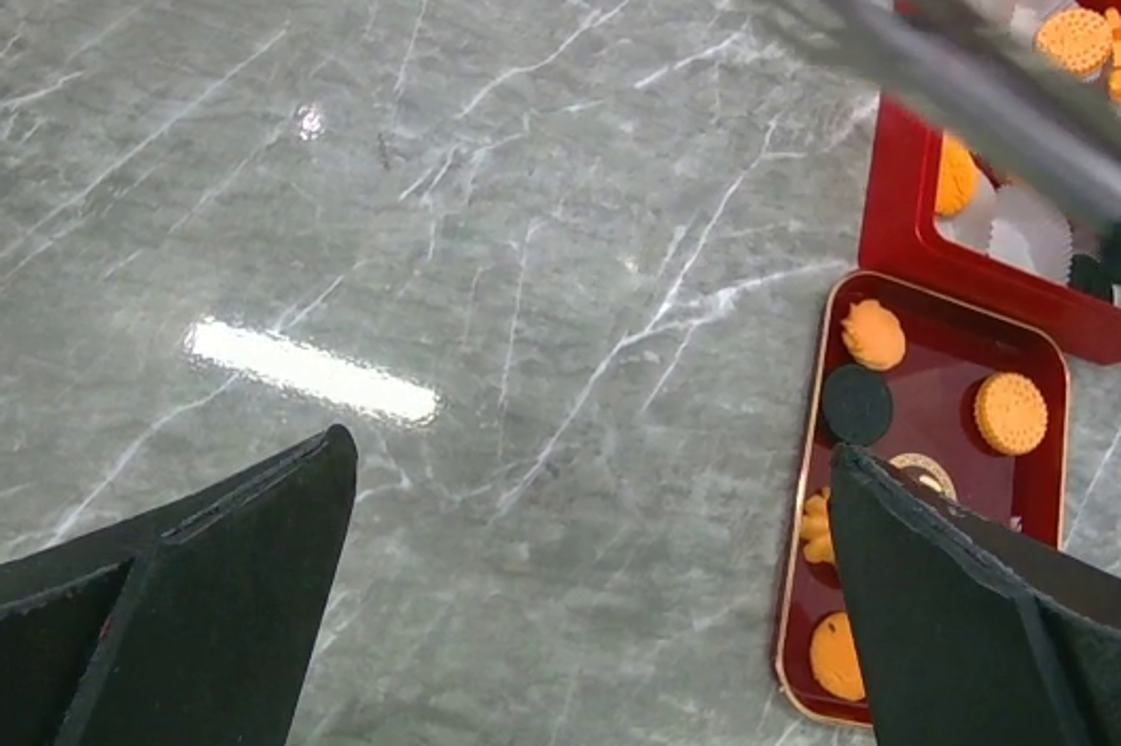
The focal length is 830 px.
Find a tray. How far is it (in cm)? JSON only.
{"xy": [961, 342], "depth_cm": 49.4}
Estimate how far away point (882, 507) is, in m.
0.12
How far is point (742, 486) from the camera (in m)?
0.43
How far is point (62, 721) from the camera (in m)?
0.07
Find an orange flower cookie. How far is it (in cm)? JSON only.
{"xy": [1009, 407], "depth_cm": 48.3}
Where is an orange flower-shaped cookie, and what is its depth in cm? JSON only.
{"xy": [833, 660], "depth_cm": 42.0}
